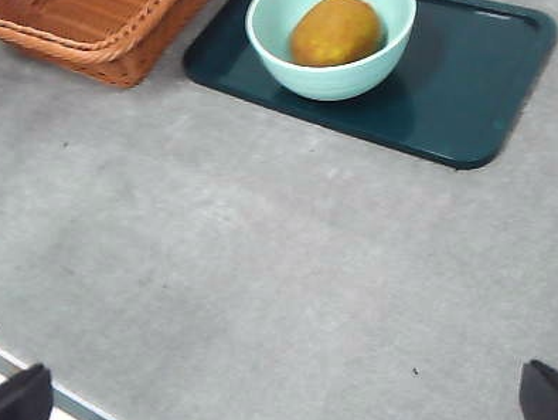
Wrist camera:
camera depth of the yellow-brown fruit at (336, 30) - 46 cm.
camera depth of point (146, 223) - 45 cm.
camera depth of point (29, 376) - 12 cm.
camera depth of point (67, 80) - 55 cm.
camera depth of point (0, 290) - 44 cm.
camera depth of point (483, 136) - 44 cm.
